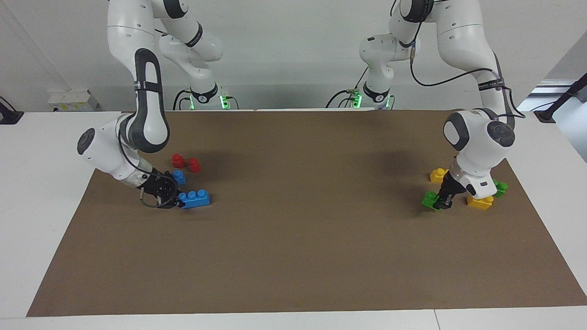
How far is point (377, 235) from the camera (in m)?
0.918
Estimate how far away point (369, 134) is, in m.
1.173
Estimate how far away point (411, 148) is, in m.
1.126
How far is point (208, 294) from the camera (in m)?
0.806
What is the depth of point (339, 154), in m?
1.107
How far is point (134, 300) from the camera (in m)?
0.791
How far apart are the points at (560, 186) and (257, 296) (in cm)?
116.4
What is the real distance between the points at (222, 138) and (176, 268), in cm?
52.1
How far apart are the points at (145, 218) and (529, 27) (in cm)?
224.2
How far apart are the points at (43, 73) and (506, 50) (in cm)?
287.7
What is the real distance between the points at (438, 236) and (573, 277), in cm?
39.8
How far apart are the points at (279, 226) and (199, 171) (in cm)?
37.0
